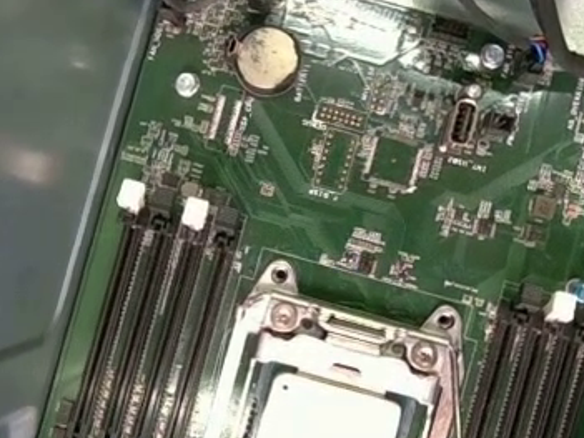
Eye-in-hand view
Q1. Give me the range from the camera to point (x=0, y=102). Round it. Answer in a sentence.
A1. In camera coordinates, point (x=0, y=102) has a depth of 6 in.

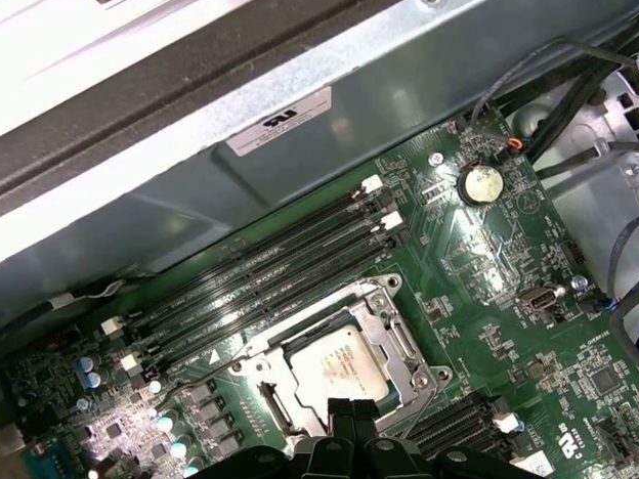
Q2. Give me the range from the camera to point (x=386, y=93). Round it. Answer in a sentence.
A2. In camera coordinates, point (x=386, y=93) has a depth of 5 in.

